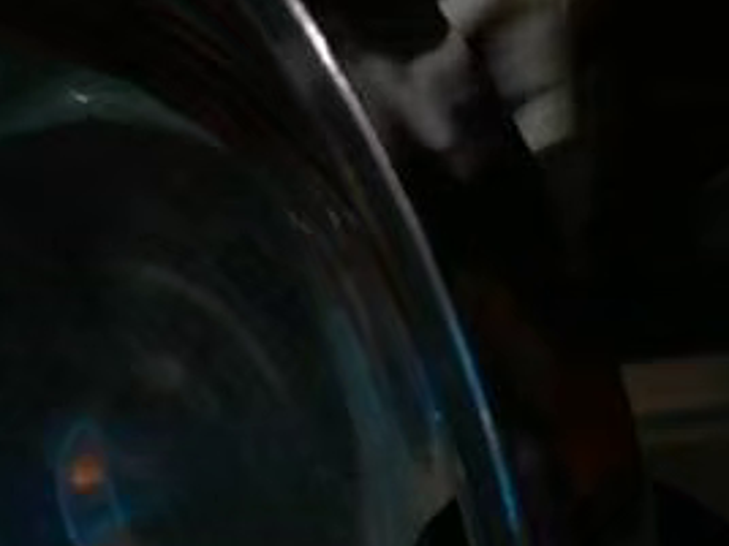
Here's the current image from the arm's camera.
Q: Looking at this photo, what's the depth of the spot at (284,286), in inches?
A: Roughly 4.4 in.
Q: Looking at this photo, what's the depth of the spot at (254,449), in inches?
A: Roughly 4.8 in.
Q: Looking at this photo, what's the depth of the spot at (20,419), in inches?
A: Roughly 5.6 in.
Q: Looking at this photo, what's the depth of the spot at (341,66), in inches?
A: Roughly 2.5 in.
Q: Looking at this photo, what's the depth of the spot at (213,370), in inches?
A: Roughly 4.9 in.
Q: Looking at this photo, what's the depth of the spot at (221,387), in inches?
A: Roughly 4.9 in.
